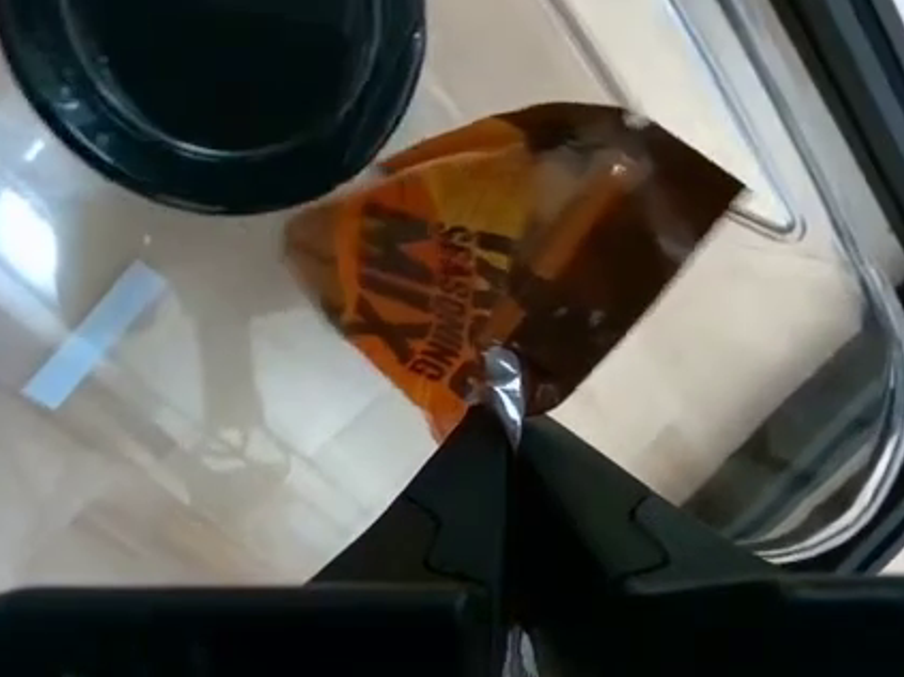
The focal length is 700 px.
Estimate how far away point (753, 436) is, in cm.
25.2
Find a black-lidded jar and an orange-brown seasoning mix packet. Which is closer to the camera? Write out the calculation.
Black-lidded jar: at (208, 41), depth ~ 7.3 cm
Orange-brown seasoning mix packet: at (499, 265), depth ~ 10.5 cm
Compare the depths: 7.3 < 10.5
Answer: black-lidded jar
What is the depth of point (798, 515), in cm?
24.6
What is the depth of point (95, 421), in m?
0.18
